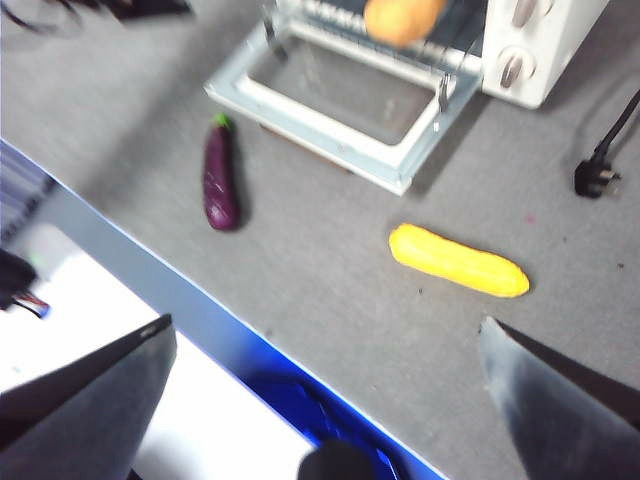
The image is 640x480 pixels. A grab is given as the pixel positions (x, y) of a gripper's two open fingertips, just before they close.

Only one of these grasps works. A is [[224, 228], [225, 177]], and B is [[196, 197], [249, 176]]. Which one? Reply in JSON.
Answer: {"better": "B", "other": "too_narrow"}

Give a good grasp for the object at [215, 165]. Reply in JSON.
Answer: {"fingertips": [[198, 179], [251, 186]]}

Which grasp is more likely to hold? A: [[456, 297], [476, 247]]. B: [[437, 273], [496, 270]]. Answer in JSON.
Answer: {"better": "A", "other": "too_narrow"}

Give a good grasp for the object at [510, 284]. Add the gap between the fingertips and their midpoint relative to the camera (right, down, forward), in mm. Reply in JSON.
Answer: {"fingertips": [[437, 291], [462, 242]], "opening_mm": 57, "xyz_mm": [120, 28, 445]}

